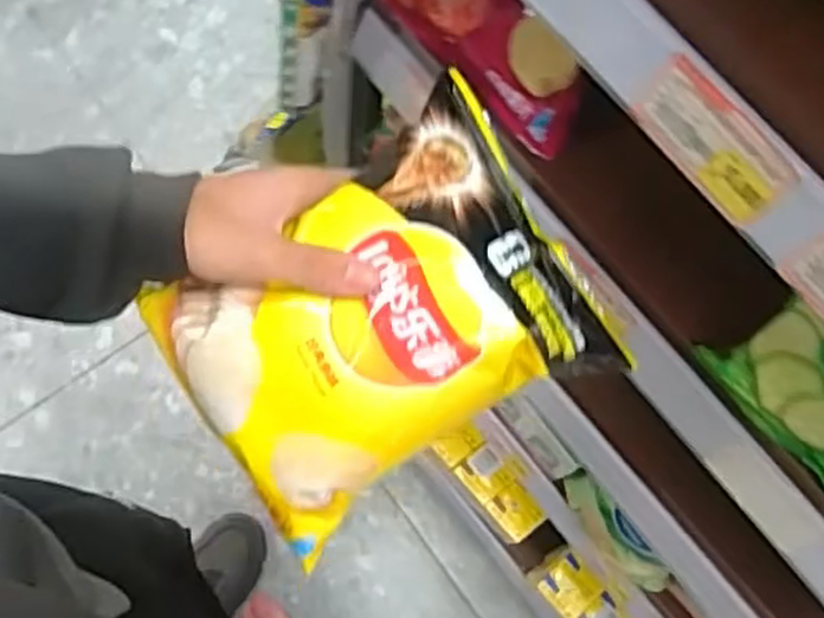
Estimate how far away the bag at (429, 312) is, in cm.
42.8
